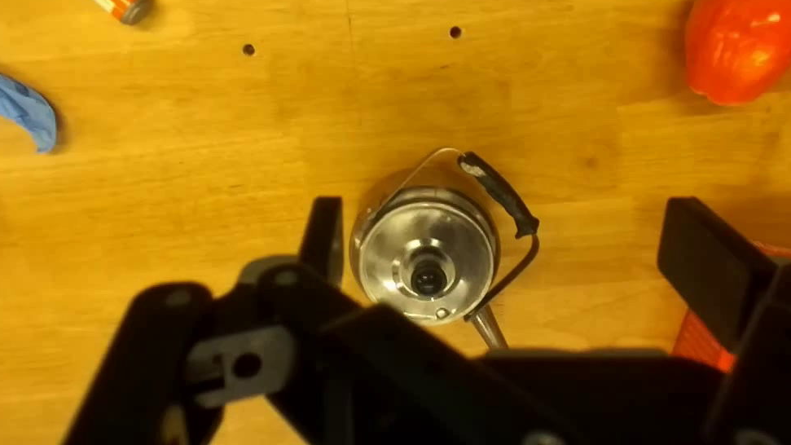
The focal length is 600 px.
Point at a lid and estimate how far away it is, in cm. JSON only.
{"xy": [428, 252], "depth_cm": 41.8}
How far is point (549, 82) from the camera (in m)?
0.465
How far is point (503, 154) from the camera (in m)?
0.481
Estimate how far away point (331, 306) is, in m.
0.106
